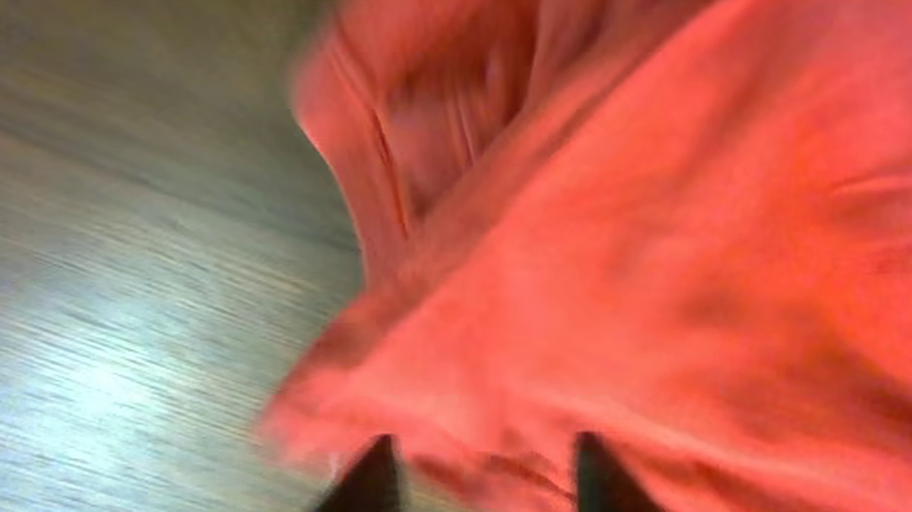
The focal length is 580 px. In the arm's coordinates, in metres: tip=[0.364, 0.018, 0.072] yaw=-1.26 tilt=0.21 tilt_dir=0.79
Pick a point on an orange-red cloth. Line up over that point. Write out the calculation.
Orange-red cloth: pixel (691, 148)
Going straight down, the gripper lands at: (515, 306)
Gap right in the picture ≈ 0.045 m
Gap up in the picture ≈ 0.045 m
Picture right, in the arm's axes = (cos(yaw), sin(yaw)) = (cos(-1.26), sin(-1.26)) = (0.306, -0.952)
Picture up, in the arm's axes = (-sin(yaw), cos(yaw)) = (0.952, 0.306)
Move = gap right × picture right + gap up × picture up = 0.045 × (0.306, -0.952) + 0.045 × (0.952, 0.306) = (0.057, -0.029) m
Goal = tip + move = (0.364, 0.018) + (0.057, -0.029) = (0.421, -0.011) m
Distance to move = √(0.057² + (-0.029)²) = 0.064 m
Lined up already (within 0.02 m)? 0.064 ≥ 0.02, so no
